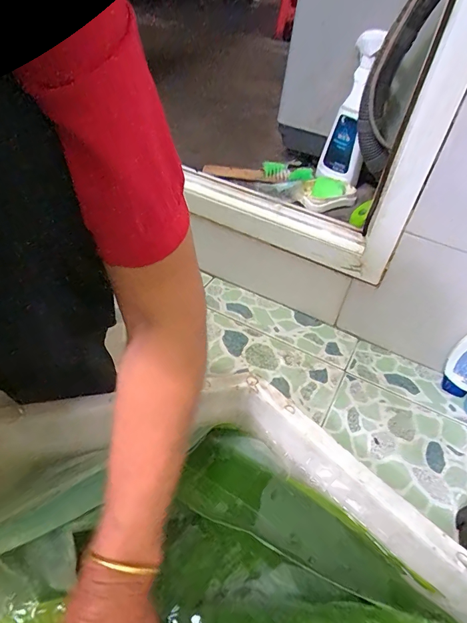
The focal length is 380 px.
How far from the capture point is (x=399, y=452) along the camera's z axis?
53.8cm

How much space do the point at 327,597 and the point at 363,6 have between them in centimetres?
87.6

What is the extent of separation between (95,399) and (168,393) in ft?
0.546

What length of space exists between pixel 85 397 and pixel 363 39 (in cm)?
73.1

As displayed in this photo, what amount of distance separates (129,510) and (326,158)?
28.97 inches

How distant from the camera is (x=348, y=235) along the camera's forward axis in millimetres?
645

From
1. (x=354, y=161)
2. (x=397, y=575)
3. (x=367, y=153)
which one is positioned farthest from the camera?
(x=354, y=161)

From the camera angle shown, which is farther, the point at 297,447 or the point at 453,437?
the point at 453,437

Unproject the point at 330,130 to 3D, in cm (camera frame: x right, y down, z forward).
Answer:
(19.5, -36.3, 77.1)

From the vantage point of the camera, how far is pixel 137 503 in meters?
0.300

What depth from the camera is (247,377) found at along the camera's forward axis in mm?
456

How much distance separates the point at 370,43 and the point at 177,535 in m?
0.778

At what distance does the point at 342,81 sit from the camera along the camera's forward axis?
2.384 feet

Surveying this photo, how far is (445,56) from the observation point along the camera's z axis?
0.428 metres

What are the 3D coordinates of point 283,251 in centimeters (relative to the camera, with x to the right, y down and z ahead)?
(9.0, -10.6, 68.4)

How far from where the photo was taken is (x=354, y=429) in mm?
557

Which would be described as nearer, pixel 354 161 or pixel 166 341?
pixel 166 341

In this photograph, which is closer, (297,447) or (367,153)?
(297,447)

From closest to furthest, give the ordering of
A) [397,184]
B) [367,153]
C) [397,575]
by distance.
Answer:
[397,575]
[397,184]
[367,153]

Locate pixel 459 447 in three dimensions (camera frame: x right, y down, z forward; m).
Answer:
(0.321, 0.194, 0.546)

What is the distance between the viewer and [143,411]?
30.3cm

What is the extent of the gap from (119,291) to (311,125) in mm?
699

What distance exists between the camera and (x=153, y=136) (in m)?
0.218
